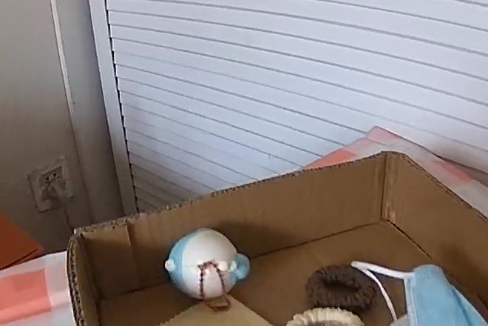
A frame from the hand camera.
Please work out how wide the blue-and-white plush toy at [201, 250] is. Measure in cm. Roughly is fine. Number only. 5
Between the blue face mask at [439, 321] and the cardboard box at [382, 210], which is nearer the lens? blue face mask
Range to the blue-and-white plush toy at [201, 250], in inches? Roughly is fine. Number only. 14
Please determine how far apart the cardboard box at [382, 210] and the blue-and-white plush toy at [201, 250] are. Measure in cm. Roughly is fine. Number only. 17
